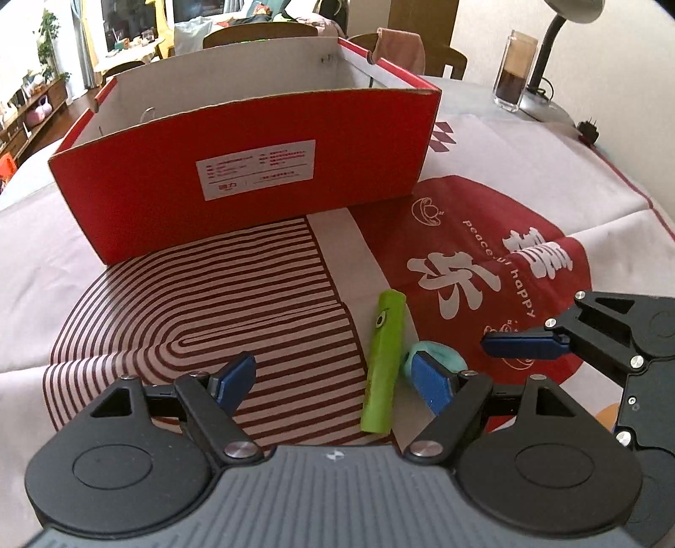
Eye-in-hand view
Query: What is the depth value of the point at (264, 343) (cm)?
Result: 17.8 cm
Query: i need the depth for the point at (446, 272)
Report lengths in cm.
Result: 21.9 cm
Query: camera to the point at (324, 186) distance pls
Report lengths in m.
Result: 0.229 m
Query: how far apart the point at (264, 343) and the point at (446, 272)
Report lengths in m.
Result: 0.135 m
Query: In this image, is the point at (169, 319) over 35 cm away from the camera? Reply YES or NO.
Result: NO
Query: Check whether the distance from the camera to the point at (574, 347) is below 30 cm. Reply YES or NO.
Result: YES
